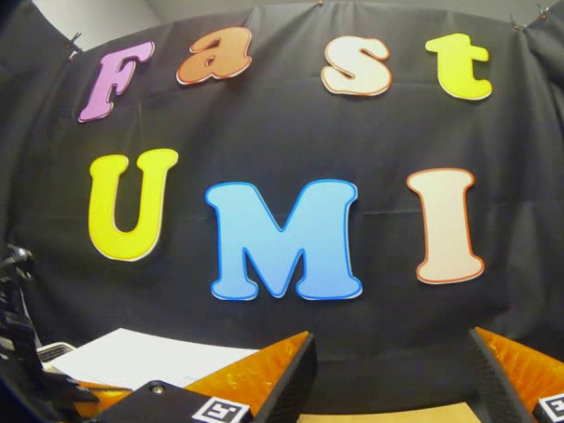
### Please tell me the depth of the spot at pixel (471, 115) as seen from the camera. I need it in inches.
Roughly 25.5 inches

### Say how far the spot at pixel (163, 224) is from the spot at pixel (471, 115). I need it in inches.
Roughly 33.7 inches

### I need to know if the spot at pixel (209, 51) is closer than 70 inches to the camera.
Yes

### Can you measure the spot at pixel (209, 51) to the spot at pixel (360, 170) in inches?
Roughly 23.6 inches

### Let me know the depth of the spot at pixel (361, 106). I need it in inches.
Roughly 27.4 inches

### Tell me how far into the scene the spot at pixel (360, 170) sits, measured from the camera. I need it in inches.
Roughly 26.5 inches

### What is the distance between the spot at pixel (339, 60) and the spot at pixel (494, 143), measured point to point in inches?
Roughly 19.7 inches

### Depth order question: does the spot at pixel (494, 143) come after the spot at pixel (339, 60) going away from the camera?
No

